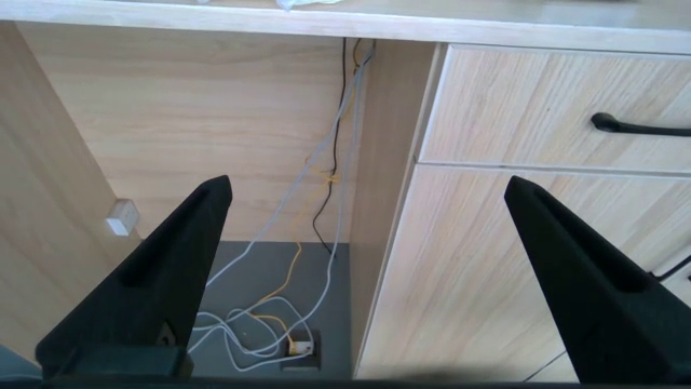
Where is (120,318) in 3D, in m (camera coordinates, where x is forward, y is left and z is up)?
(0.076, 0.048, -0.022)

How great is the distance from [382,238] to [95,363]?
1.551ft

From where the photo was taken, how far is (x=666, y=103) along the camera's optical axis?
32.2cm

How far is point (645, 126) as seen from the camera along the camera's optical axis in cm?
32.9

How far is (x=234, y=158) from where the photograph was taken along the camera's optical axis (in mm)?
1042

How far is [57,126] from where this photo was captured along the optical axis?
893 millimetres

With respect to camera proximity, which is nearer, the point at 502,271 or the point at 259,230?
the point at 502,271

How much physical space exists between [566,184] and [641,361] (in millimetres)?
371

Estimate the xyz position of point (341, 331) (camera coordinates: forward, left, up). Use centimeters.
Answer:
(114.9, 3.0, -38.0)

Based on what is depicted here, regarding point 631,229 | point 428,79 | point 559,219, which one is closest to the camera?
point 559,219

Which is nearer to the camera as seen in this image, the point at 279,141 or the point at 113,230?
the point at 279,141

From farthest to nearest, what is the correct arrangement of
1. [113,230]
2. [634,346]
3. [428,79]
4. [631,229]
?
[113,230] → [631,229] → [428,79] → [634,346]

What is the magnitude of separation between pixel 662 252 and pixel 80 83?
1.193m

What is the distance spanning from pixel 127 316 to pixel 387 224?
0.436 m

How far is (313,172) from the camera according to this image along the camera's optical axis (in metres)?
1.075

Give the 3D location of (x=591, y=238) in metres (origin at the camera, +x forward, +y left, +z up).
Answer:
(0.098, -0.064, -0.007)

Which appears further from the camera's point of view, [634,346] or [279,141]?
[279,141]

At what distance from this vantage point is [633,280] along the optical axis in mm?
87

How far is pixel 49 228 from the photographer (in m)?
0.884

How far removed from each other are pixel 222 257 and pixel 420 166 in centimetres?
106.6

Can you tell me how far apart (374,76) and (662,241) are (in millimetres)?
523

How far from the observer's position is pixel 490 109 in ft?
1.060

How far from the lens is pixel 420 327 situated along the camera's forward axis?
68.7cm
